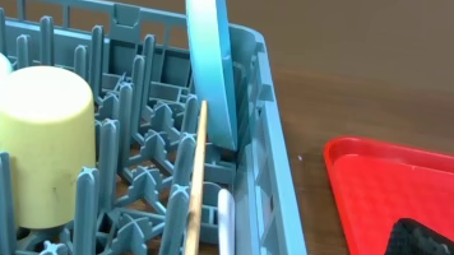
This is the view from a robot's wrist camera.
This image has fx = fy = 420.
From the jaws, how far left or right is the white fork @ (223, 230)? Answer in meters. Right: 0.029 m.
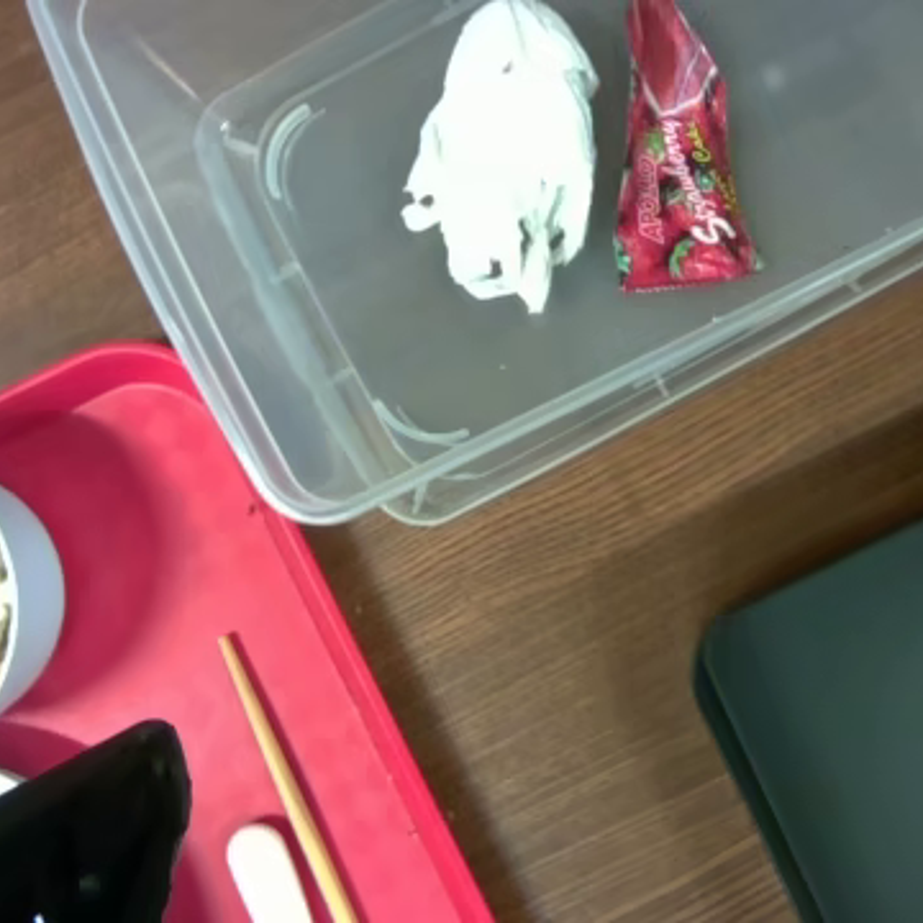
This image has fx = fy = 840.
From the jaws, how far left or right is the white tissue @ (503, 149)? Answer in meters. Left: 0.031 m.
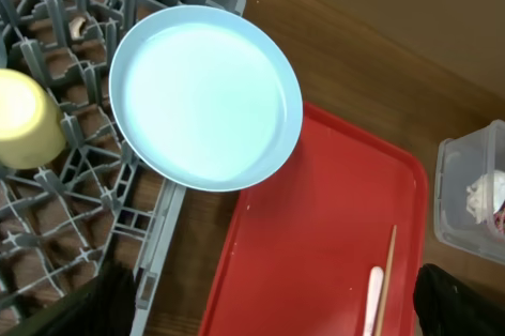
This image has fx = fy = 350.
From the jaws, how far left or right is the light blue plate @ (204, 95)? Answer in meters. Left: 0.070 m.
